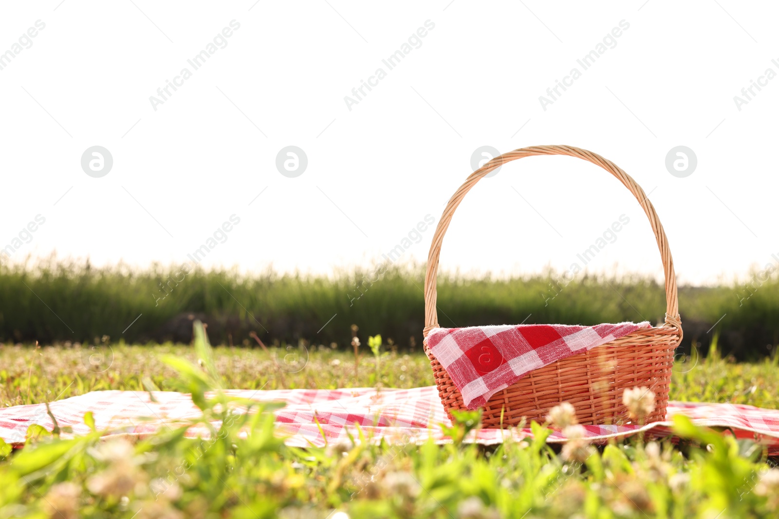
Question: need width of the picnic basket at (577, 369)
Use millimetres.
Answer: 370 millimetres

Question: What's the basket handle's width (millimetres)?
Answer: 330 millimetres

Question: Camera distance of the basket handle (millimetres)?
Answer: 1178 millimetres

